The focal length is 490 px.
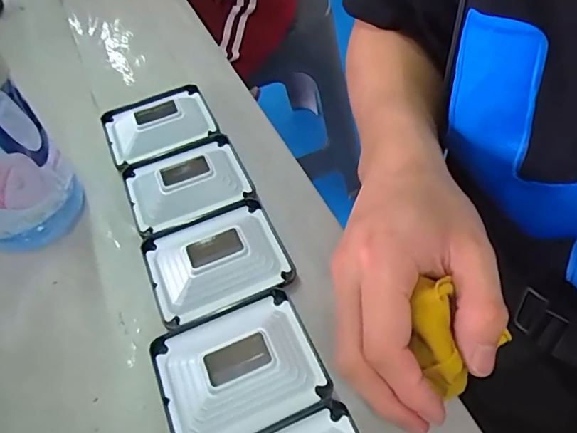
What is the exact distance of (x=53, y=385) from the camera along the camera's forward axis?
0.864 ft

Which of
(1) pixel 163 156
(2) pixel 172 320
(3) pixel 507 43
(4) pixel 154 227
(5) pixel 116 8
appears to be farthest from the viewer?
(5) pixel 116 8

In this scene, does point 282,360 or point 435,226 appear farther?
point 282,360

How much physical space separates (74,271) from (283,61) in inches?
26.29

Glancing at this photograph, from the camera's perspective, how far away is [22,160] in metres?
0.277

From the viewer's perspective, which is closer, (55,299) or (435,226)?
(435,226)

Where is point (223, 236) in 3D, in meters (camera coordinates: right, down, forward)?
(-0.040, 0.012, 0.296)

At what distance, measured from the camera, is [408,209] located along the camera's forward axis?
0.728ft

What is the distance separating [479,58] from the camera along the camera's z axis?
0.814ft

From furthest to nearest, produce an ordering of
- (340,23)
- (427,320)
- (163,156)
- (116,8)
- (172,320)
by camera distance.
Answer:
(340,23)
(116,8)
(163,156)
(172,320)
(427,320)

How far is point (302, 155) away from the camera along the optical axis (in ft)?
1.168

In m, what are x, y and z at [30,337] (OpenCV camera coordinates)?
(-0.148, 0.070, 0.281)

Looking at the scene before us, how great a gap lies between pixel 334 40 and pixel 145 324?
0.819 m

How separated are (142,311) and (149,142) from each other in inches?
5.42

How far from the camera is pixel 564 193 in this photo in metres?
0.267

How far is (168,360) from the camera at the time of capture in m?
0.260

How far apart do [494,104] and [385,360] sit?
148 millimetres

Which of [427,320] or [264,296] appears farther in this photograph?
[264,296]

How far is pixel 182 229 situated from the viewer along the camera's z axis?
312 millimetres

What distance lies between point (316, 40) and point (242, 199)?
69.1cm

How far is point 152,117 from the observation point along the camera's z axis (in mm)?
365

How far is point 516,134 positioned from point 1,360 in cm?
30.8

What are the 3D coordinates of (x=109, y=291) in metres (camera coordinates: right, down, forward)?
(-0.108, 0.045, 0.296)
